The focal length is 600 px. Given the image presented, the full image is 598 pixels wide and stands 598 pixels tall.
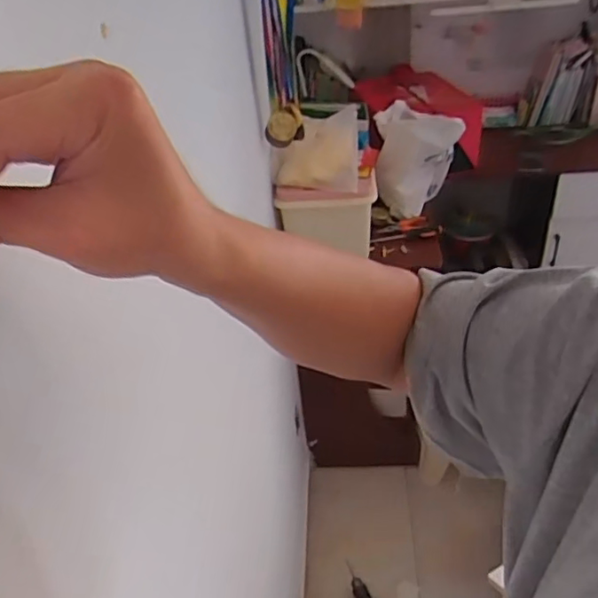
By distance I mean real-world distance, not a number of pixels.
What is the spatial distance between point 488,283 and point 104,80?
271 millimetres

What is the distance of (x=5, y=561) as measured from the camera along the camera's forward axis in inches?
42.97

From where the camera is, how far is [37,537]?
1.129 m

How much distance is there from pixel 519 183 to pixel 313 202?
71.2 centimetres

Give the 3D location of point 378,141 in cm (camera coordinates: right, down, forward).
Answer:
(20.6, -40.8, 154.6)

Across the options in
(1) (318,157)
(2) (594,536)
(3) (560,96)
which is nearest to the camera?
(2) (594,536)

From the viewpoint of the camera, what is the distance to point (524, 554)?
385mm

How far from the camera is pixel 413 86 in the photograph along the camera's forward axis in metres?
1.797

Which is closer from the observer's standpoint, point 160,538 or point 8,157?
point 8,157

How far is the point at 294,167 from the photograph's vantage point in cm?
136.1

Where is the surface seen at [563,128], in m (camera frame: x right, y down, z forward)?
(0.832, -0.536, 1.875)

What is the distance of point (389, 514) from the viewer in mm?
1766

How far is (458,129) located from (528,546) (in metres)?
1.241

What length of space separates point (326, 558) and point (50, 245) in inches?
61.96

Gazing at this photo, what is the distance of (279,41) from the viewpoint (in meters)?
1.158

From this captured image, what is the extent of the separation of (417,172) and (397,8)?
1.639 feet

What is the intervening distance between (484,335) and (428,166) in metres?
1.257

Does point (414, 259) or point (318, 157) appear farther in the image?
point (414, 259)

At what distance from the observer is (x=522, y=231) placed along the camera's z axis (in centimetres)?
187.3

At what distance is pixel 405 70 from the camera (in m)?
1.868

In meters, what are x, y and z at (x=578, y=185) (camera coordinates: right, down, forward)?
(0.807, -0.327, 1.727)

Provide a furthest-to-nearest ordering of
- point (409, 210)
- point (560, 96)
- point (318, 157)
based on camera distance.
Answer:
point (560, 96) → point (409, 210) → point (318, 157)

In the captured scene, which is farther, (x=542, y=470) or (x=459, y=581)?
(x=459, y=581)
